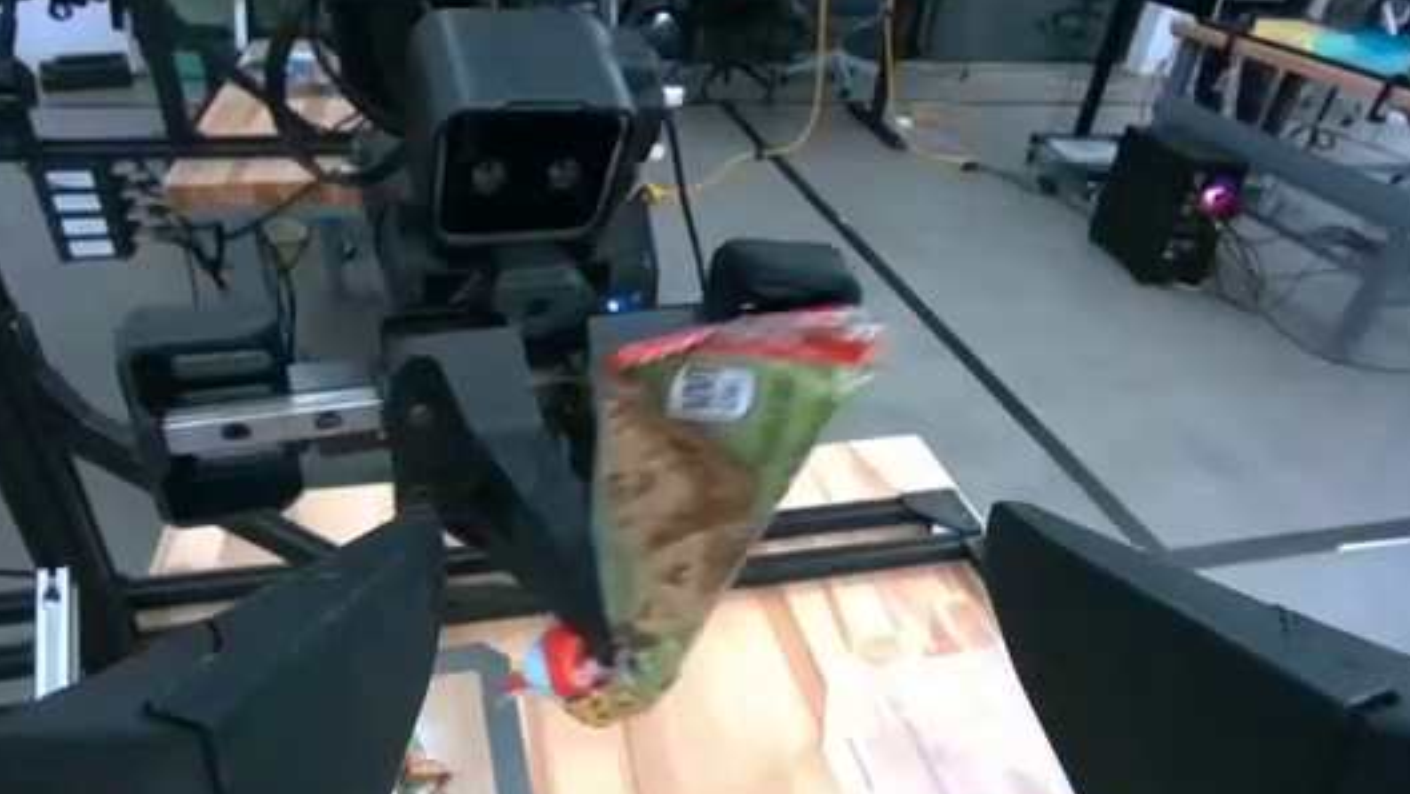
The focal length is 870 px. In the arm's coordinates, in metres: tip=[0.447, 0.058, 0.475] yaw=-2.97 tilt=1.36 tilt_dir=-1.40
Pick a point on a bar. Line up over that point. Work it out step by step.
Bar: pixel (689, 504)
Where the gripper would land: below the picture
Gap right in the picture ≈ -0.006 m
Gap up in the picture ≈ 0.019 m
Picture right, in the arm's axes = (cos(yaw), sin(yaw)) = (cos(-2.97), sin(-2.97)) = (-0.985, -0.171)
Picture up, in the arm's axes = (-sin(yaw), cos(yaw)) = (0.171, -0.985)
Move = gap right × picture right + gap up × picture up = -0.006 × (-0.985, -0.171) + 0.019 × (0.171, -0.985) = (0.009, -0.018) m
New position = tip + move = (0.447, 0.058) + (0.009, -0.018) = (0.456, 0.040) m
Length of the move = √(0.009² + (-0.018)²) = 0.02012 m
Lined up already (within 0.02 m)? 0.02012 ≥ 0.02, so no
